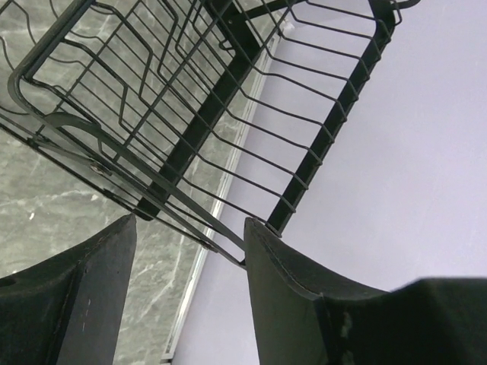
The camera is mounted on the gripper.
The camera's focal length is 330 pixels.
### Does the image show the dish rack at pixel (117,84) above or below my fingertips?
Above

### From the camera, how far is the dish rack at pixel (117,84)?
0.408 meters

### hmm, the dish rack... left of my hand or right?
Left

